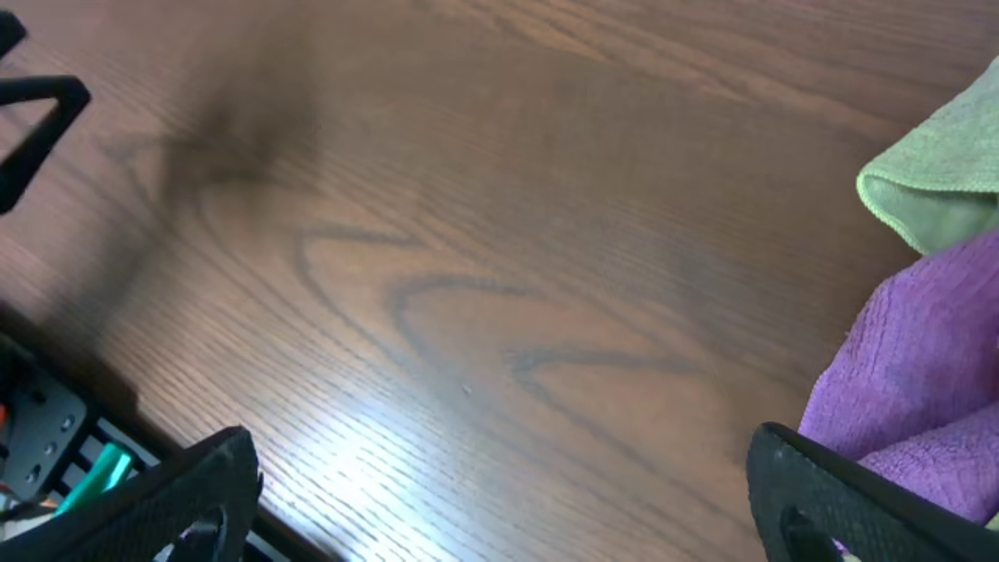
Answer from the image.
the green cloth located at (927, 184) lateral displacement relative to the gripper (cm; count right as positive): +23.0
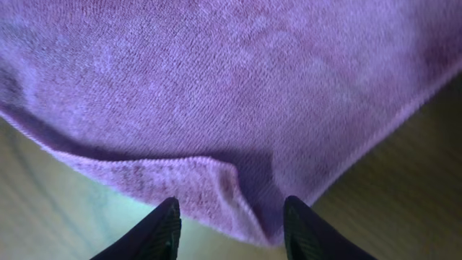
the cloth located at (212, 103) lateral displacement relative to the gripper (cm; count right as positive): -1.0
